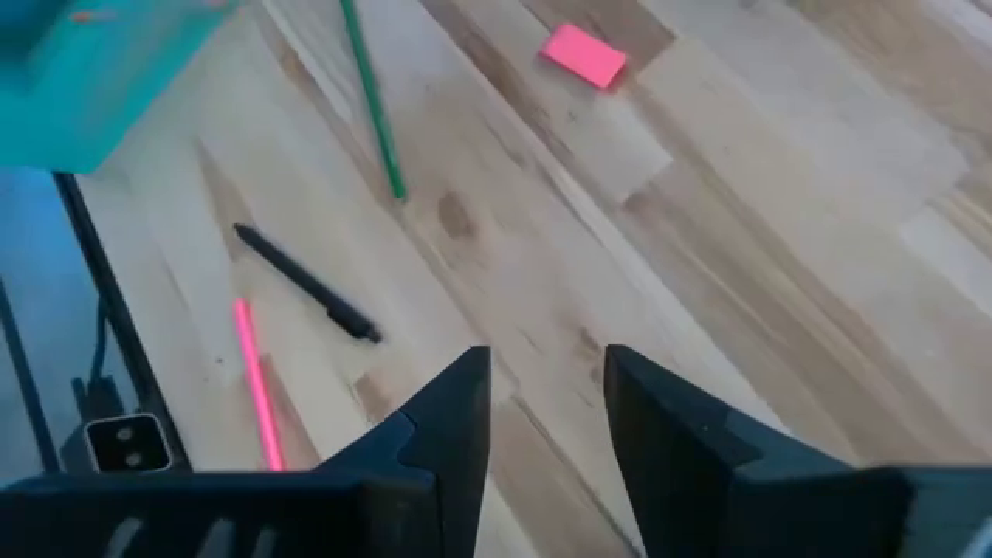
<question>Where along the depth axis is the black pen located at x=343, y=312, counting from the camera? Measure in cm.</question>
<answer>around 30.3 centimetres</answer>
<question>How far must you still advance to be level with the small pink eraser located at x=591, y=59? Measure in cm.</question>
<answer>around 20.2 centimetres</answer>
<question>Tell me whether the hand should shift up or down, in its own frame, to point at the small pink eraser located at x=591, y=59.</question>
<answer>up</answer>
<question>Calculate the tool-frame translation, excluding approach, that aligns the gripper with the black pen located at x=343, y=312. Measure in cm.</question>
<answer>11.0 centimetres to the left, then 6.8 centimetres down</answer>
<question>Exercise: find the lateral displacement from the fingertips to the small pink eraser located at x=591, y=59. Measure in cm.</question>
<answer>3.5 centimetres to the right</answer>
